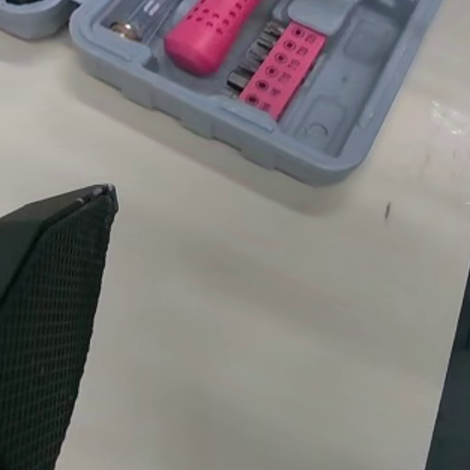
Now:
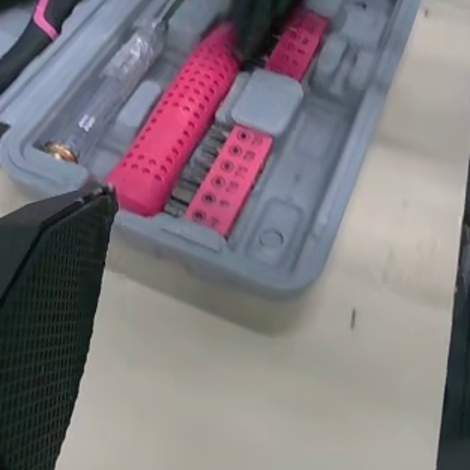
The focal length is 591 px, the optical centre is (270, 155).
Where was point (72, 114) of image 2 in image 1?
out of view
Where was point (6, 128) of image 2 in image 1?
[76, 6]
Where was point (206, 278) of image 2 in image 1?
[254, 160]
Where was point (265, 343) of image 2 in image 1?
[305, 221]
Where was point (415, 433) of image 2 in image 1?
[437, 312]
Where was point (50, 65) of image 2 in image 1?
out of view
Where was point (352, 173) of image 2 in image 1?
[398, 75]
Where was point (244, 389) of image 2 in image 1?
[283, 258]
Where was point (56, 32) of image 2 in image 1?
out of view
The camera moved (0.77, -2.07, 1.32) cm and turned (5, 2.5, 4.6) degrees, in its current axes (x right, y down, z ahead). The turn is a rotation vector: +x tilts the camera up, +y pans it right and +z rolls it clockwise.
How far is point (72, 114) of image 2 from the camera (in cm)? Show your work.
In image 1: out of view, so can't triangulate
Depth by eye ≈ 22.3 cm
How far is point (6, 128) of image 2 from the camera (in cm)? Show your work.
In image 1: (76, 6)
Lens distortion: small
Without the rotation = (76, 6) rotated by (-5, -2.5, -4.6) degrees = (41, 75)
Disparity in y = 75 - 128 = -53 px
Pixels from centre = 75 - 155 = -80 px
Depth = (focal length × move down - pixels from centre × move ahead) / disparity = (591 × (-2.07) - (-80) × 1.32) / (-53) = (-1223.37 - (-105.6)) / (-53) = -1117.77 / (-53) = 21.1 cm
